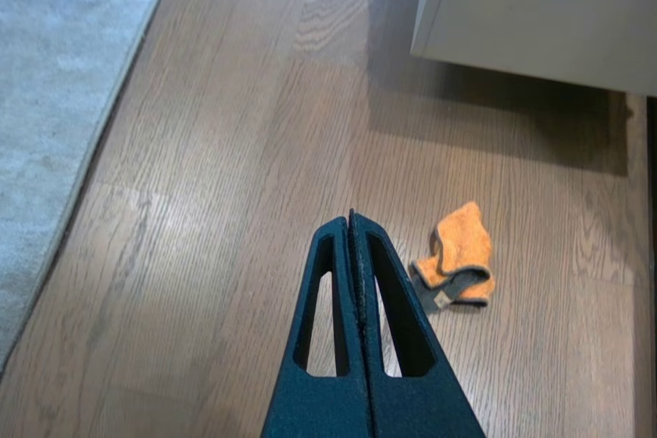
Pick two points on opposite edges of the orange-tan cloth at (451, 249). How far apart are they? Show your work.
Actual size: about 13.4 cm
Endpoints: (448, 215), (456, 301)
Size in the image = sqrt((456 - 448)^2 + (301 - 215)^2) = 86 px
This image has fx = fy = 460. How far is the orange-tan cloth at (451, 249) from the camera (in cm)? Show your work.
Distance = focal length * actual size / size in the image = 460 * 13.4 / 86 = 71.7 cm
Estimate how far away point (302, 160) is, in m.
0.77
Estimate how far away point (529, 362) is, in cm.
64.8
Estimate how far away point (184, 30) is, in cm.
85.2
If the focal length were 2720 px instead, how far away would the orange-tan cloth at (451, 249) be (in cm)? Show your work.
Distance = focal length * actual size / size in the image = 2720 * 13.4 / 86 = 423.8 cm
